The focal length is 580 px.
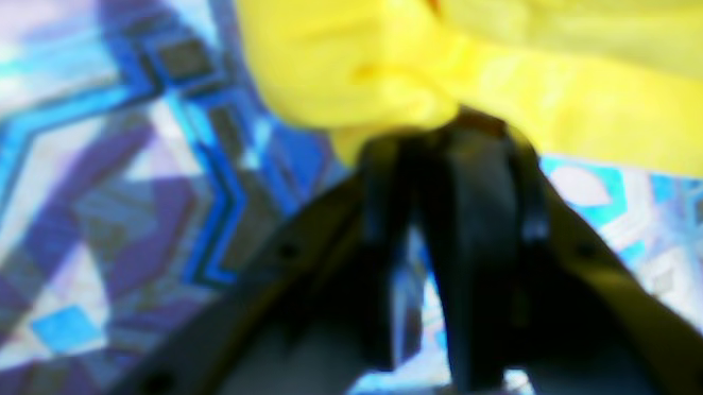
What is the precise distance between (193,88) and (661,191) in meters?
0.100

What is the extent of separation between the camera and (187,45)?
0.088m

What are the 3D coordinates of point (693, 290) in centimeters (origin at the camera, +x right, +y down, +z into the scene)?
(8.8, 2.4, 13.6)

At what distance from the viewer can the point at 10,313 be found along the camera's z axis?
0.311 ft

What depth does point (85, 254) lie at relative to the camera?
0.310ft

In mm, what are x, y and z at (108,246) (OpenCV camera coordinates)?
(-36, 8, 95)

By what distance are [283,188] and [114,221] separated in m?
0.025

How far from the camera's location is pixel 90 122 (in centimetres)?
8.8

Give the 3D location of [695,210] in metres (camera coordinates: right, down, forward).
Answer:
(0.083, 0.003, 0.127)

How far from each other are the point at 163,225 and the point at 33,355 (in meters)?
0.028

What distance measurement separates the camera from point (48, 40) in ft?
0.273

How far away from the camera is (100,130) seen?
0.089 m

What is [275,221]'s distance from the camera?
100mm

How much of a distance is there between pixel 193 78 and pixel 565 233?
59 mm

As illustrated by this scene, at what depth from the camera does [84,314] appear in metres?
0.098

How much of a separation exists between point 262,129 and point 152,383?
0.143 feet

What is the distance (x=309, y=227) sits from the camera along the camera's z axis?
0.091 m
